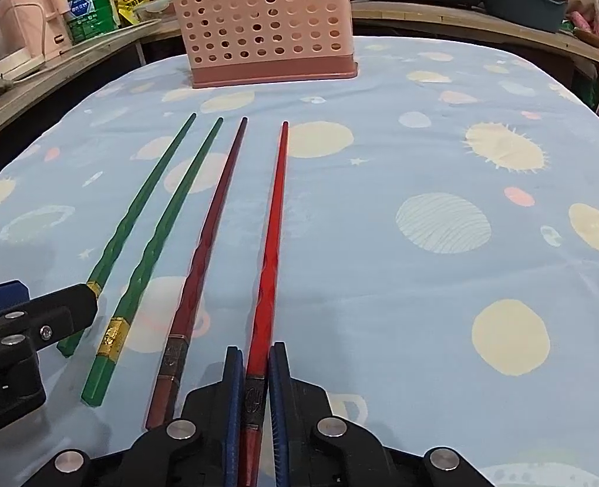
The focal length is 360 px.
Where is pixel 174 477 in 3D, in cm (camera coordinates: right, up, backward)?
(-2.4, -4.6, -5.8)

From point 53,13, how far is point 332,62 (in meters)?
0.673

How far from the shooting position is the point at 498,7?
24.18 inches

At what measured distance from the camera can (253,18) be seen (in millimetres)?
314

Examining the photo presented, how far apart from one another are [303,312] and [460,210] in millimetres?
102

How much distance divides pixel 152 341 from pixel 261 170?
0.126 metres

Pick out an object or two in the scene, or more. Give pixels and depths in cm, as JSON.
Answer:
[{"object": "bright red chopstick", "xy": [273, 238], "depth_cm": 17.2}]

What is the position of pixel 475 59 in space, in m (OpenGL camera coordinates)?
(0.243, 0.250, -0.405)

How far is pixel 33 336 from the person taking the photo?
9.5cm

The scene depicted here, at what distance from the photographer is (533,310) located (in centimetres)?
13.0

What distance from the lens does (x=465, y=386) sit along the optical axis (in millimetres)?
111

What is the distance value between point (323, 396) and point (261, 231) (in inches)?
4.12

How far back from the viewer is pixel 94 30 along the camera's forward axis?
66.3 centimetres

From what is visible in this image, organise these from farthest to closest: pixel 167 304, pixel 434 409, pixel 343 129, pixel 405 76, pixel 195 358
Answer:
pixel 405 76, pixel 343 129, pixel 167 304, pixel 195 358, pixel 434 409

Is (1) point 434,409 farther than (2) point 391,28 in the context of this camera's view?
No

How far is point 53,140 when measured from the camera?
33.8cm

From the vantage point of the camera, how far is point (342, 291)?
14.8 centimetres
